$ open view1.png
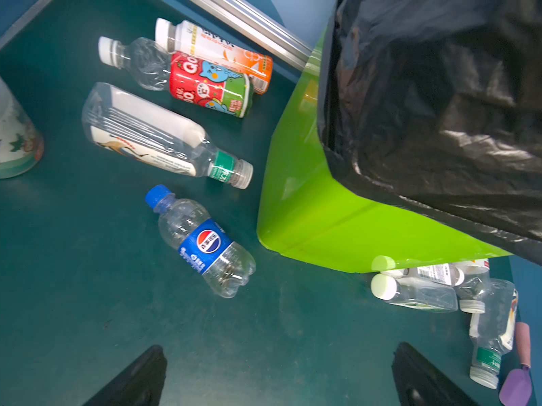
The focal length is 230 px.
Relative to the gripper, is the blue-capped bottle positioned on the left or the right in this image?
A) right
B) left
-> B)
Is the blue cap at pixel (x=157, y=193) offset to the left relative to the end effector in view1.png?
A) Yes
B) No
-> A)
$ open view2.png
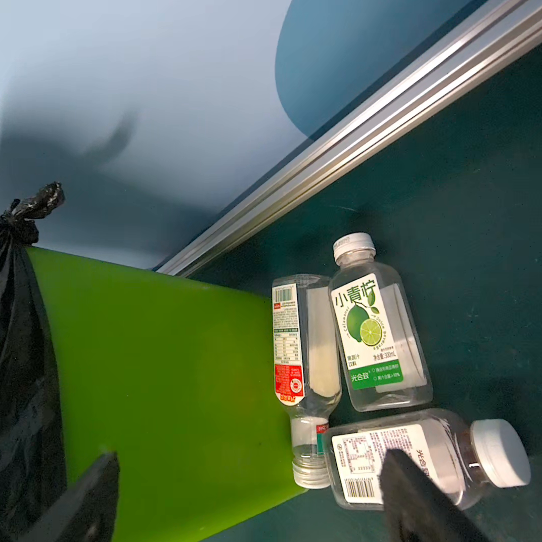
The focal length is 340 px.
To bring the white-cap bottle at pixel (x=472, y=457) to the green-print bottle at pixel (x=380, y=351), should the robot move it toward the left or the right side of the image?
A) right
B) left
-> B)
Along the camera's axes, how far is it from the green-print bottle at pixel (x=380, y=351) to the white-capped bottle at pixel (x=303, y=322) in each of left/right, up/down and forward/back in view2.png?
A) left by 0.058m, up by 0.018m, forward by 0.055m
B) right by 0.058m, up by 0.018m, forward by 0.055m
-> A)
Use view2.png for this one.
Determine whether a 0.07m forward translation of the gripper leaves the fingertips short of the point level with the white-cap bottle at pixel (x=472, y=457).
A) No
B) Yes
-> B)
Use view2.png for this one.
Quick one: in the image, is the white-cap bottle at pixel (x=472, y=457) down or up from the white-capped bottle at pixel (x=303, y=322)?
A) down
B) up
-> A)
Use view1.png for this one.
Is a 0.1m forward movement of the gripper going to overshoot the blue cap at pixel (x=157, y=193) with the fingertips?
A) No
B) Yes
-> A)
